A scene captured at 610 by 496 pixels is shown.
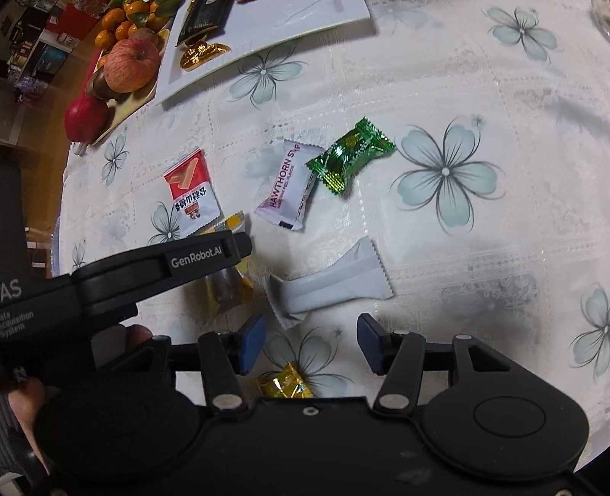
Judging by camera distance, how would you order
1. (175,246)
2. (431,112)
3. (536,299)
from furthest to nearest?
(431,112) → (536,299) → (175,246)

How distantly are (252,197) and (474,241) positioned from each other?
0.564ft

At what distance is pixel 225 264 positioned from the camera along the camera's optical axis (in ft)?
0.44

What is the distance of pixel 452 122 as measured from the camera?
174 mm

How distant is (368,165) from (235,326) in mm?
167

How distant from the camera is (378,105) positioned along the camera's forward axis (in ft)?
0.64

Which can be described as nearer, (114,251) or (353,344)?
(353,344)

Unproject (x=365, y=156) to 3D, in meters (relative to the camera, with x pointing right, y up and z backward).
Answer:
(0.037, 0.065, -0.187)

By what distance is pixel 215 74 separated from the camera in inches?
9.86

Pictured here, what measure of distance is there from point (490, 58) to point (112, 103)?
1.680 feet

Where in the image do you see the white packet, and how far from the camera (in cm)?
(329, 284), 20.1 cm

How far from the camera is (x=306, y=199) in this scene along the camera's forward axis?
0.20 metres

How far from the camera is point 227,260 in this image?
0.14m

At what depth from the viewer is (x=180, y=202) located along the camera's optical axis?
239 millimetres

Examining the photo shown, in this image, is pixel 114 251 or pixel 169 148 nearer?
pixel 169 148

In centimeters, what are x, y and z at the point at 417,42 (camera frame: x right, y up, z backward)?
(8.9, 17.6, -18.2)

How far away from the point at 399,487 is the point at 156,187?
320 mm

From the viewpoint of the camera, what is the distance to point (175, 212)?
26.0 centimetres
